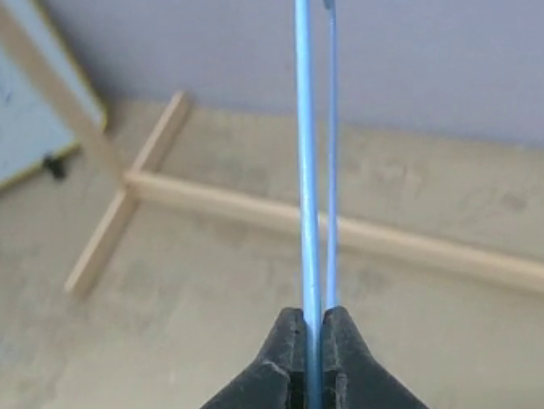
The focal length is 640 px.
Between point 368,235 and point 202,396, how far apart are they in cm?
21.7

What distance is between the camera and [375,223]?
25.29 inches

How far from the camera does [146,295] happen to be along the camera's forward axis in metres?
0.663

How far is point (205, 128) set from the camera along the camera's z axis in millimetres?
770

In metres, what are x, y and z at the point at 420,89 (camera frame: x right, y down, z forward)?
(0.151, -0.116, 0.643)

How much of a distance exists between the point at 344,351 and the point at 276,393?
23 mm

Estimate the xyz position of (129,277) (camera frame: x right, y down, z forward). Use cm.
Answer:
(-15.0, 7.7, 68.0)

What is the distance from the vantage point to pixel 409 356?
558mm

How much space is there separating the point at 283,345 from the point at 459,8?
50.1cm

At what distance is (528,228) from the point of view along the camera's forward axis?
59.7cm

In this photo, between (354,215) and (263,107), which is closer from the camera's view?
(354,215)

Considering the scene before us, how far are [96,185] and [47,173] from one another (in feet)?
0.237

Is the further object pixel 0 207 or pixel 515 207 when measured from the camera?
pixel 0 207

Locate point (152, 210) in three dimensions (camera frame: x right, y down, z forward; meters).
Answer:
(-0.132, 0.008, 0.720)

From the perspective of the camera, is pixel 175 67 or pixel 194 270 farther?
pixel 175 67

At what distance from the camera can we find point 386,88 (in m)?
0.658

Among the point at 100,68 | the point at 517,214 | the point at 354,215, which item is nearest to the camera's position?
the point at 517,214

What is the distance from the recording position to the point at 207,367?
1.973 ft

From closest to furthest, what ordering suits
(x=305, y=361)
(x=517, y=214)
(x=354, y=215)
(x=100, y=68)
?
(x=305, y=361) → (x=517, y=214) → (x=354, y=215) → (x=100, y=68)

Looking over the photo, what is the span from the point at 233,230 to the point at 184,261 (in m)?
0.060

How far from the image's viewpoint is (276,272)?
2.095 feet

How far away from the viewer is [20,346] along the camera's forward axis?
66.7cm

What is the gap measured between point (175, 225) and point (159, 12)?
22.5cm
